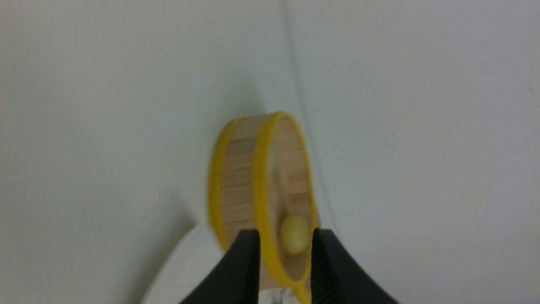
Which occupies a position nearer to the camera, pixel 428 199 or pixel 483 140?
pixel 483 140

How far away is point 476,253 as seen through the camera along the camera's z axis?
0.877m

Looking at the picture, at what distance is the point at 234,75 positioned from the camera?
0.600 metres

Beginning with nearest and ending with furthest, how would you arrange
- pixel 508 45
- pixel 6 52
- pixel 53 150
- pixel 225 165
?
pixel 6 52, pixel 53 150, pixel 225 165, pixel 508 45

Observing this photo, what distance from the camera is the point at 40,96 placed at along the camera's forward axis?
0.849 feet

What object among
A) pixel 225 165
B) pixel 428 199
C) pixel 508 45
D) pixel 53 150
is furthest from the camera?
pixel 428 199

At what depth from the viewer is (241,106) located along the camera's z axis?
23.95 inches

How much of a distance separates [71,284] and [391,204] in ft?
2.363

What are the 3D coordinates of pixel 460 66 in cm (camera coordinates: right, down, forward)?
(35.3, -16.9, 71.8)

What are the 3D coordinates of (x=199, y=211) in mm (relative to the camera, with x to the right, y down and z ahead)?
(-83, 63, 434)

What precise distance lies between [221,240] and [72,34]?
0.814 ft

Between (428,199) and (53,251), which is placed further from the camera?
(428,199)

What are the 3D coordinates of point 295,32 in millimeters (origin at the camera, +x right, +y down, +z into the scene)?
(46, -240, 737)

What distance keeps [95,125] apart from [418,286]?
2.884 feet

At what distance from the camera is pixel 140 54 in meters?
0.379

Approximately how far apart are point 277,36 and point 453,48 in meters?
0.327

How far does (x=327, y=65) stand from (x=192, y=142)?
0.398 meters

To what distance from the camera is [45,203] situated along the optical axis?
25.3 cm

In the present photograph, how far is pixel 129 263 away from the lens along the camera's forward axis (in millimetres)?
318

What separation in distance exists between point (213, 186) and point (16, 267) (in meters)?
0.233

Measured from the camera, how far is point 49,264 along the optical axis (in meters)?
0.247

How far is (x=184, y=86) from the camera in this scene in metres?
0.457

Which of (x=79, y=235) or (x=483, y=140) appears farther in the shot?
(x=483, y=140)
